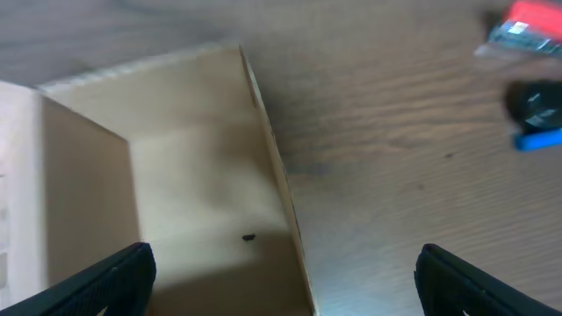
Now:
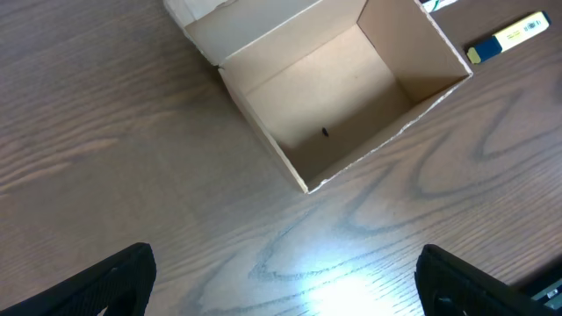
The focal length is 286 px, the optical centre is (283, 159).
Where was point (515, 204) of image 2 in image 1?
out of view
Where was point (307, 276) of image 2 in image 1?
out of view
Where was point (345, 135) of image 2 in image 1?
hidden
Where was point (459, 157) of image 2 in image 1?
out of view
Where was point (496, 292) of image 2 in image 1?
on the gripper
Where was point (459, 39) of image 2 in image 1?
out of view
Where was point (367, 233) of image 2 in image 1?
out of view
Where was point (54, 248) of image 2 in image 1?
out of view
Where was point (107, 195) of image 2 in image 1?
hidden
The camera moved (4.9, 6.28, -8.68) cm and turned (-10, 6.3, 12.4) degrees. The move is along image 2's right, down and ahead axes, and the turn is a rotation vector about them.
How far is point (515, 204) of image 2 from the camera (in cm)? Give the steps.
In image 1: out of view, so can't triangulate
Estimated depth ≈ 35.2 cm
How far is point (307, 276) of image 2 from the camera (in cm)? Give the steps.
In image 1: out of view, so can't triangulate
Estimated depth ≈ 33.3 cm
